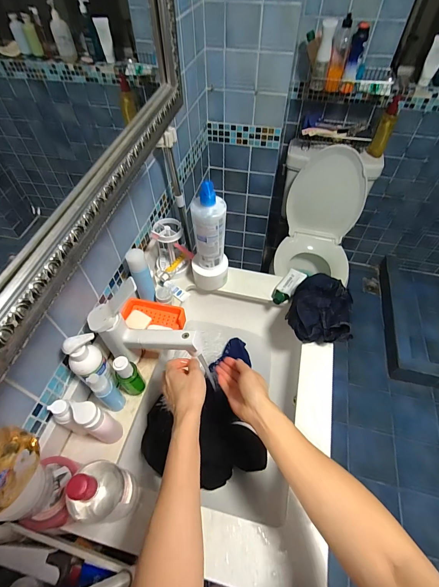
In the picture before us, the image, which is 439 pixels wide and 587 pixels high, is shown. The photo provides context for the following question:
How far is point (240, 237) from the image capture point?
1406mm

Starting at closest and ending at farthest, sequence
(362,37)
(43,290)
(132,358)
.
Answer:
(43,290) → (132,358) → (362,37)

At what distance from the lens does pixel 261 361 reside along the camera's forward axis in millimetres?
744

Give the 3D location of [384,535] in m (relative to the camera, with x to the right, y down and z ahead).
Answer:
(0.166, 0.243, 0.290)

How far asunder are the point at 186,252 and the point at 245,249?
748mm

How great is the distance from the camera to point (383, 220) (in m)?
1.64

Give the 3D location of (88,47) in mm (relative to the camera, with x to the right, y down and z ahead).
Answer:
(-614, -1148, 1397)

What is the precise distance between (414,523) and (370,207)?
1.45m

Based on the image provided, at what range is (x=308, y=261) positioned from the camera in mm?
1437

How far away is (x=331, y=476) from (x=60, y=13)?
6.286 feet

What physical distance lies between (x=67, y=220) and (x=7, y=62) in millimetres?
1833

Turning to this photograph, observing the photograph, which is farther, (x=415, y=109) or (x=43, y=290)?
(x=415, y=109)

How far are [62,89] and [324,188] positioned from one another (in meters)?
1.41

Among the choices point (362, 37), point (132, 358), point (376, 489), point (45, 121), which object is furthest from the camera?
point (45, 121)

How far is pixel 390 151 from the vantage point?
138.7cm

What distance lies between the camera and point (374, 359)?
1531 millimetres

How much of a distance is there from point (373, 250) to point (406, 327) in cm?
53.4

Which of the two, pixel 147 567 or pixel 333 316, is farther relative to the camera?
pixel 333 316

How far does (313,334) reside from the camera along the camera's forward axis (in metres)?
0.61

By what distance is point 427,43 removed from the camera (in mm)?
1193

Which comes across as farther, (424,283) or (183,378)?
(424,283)

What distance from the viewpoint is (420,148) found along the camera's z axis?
4.372ft

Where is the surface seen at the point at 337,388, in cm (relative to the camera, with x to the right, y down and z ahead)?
(56.4, 45.3, 139.2)
